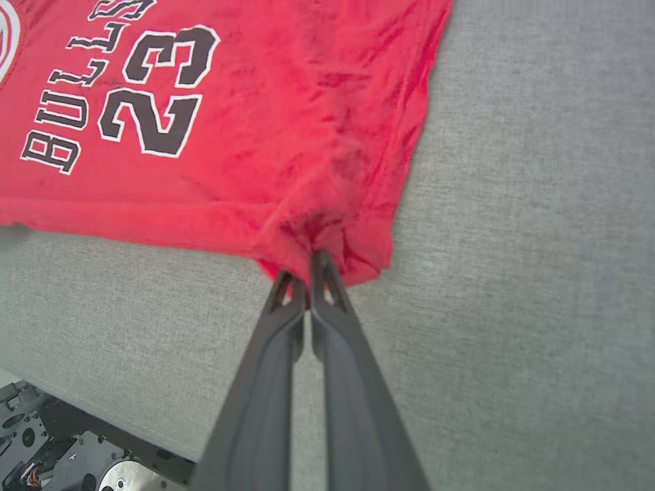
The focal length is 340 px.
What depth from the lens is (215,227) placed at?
0.169m

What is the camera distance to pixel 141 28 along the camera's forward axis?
0.230 meters

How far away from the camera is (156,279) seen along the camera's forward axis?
194 mm

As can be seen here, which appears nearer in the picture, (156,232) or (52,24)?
(156,232)

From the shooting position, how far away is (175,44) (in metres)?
0.216

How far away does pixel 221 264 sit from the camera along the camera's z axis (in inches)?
7.29

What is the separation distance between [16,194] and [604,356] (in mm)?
363

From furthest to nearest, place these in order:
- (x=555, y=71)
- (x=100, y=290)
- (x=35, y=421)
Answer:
(x=35, y=421), (x=100, y=290), (x=555, y=71)

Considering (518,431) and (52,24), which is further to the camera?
(52,24)

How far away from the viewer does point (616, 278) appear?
0.147 metres

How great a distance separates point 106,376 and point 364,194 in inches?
7.73

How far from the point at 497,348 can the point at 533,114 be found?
4.44 inches

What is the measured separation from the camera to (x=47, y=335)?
21.4 cm

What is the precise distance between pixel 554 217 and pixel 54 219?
0.943ft

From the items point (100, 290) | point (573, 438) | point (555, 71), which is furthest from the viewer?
point (100, 290)

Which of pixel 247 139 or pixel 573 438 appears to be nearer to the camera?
pixel 573 438

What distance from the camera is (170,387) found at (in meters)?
0.190

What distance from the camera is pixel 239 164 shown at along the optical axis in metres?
0.181

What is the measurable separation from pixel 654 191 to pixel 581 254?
0.042 metres

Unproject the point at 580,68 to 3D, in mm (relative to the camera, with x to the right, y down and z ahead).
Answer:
(124, -87, 166)

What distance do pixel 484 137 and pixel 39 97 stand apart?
321 mm

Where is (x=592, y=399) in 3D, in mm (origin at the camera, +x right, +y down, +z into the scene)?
(110, 65, 143)

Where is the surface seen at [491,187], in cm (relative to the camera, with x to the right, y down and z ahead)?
(7.7, -2.8, 16.2)
